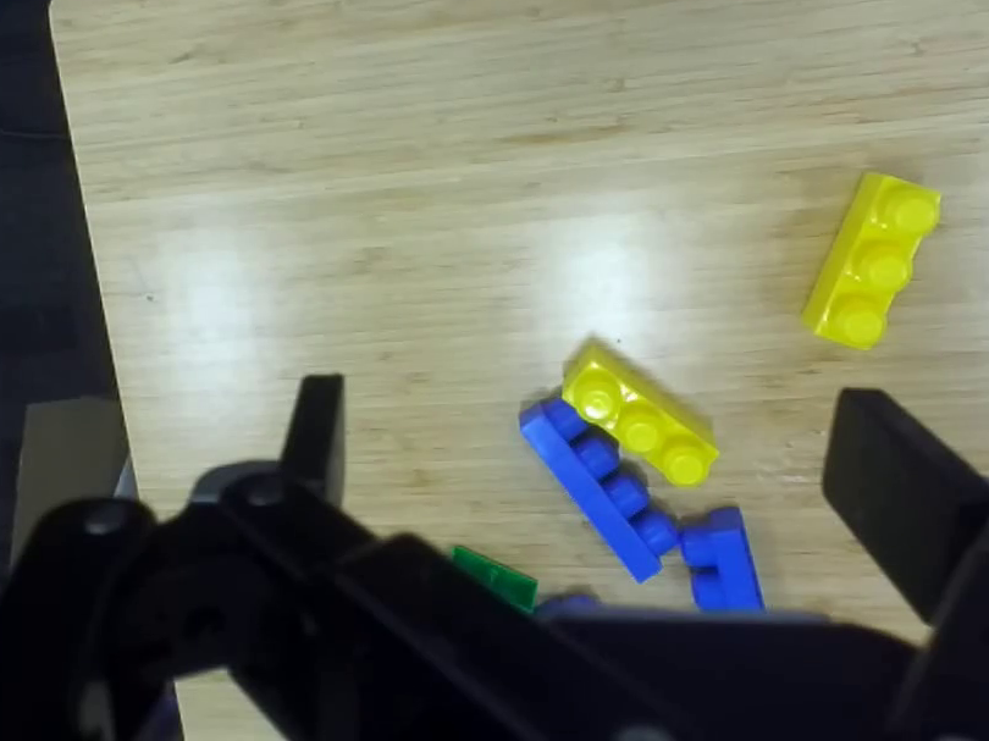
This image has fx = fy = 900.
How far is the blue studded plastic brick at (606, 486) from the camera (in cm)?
55.3
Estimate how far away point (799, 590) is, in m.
0.586
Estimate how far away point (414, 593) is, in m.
0.089
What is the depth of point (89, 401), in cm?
134.9
